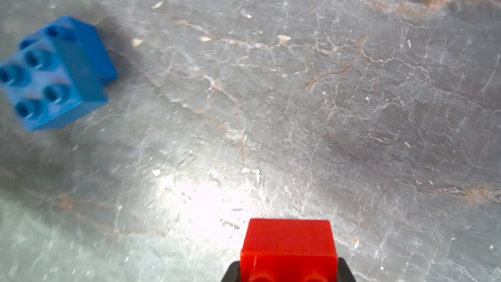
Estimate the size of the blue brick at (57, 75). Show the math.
Actual span ~ 4.9 cm
Opposite edges: (34, 33), (80, 117)
Apparent span = sqrt((80 - 34)**2 + (117 - 33)**2) = 96 px
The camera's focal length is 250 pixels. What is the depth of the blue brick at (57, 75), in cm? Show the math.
Distance = focal length * actual span / apparent span = 250 * 4.9 / 96 = 12.8 cm
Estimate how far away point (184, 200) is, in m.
0.163
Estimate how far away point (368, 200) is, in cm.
16.0
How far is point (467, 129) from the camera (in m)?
0.152
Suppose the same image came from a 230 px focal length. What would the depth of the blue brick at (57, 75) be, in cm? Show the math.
Distance = focal length * actual span / apparent span = 230 * 4.9 / 96 = 11.7 cm
